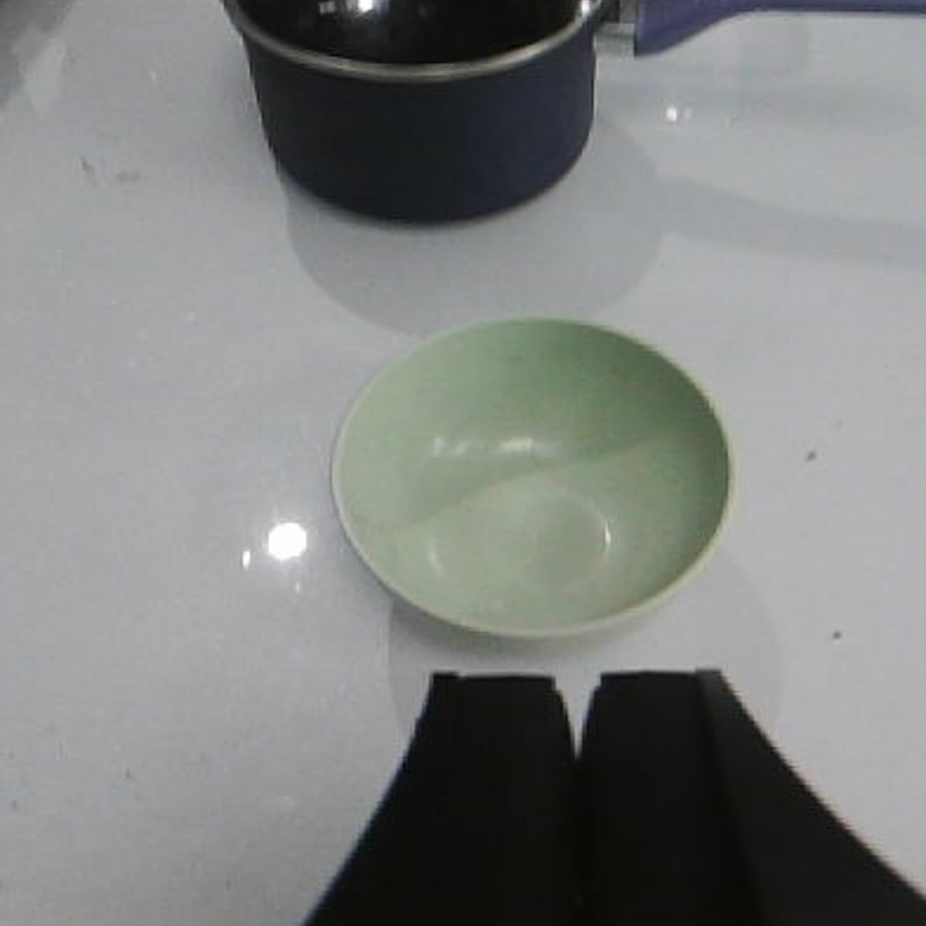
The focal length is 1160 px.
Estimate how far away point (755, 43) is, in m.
0.64
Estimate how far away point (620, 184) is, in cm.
56.8
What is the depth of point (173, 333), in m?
0.50
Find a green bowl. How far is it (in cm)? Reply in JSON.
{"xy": [533, 465], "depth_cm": 46.4}
